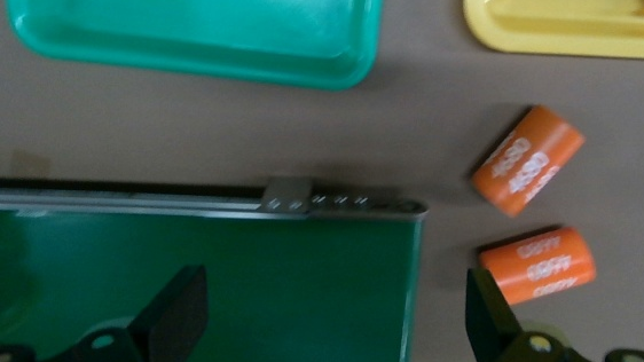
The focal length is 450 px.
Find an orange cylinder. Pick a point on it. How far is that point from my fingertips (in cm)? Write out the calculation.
Where the fingertips would meet: pixel (340, 280), depth ≈ 16.4 cm
Orange cylinder: pixel (543, 142), depth ≈ 33.0 cm
Ahead = object depth - fingertip depth = 33.0 - 16.4 = 16.6 cm
Right of the fingertips ≈ 14.1 cm
Down from the fingertips ≈ -4.2 cm
Straight-line distance = sqrt(ahead^2 + right^2 + down^2) = sqrt(16.6^2 + 14.1^2 + (-4.2)^2) = 22.2 cm
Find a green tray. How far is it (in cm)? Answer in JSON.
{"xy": [296, 22], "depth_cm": 33.3}
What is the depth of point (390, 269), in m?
0.313
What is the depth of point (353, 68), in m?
0.323
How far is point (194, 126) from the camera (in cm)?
34.8
